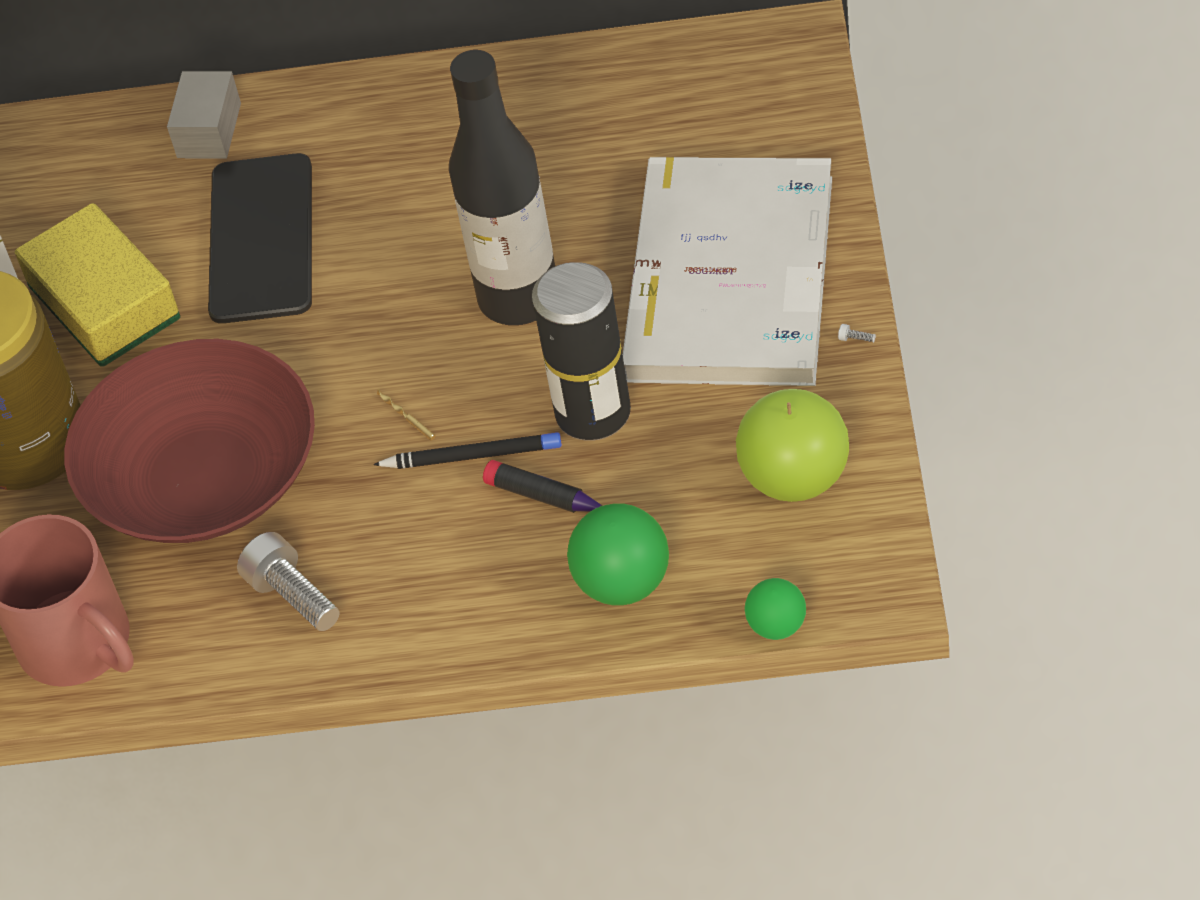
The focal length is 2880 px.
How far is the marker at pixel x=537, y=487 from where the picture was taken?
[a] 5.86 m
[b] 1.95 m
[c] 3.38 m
b

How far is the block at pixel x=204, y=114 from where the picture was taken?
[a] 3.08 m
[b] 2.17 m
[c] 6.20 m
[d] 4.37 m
b

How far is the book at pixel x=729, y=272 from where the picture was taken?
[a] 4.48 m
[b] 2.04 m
b

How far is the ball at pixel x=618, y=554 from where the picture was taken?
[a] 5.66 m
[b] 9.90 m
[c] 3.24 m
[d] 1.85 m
d

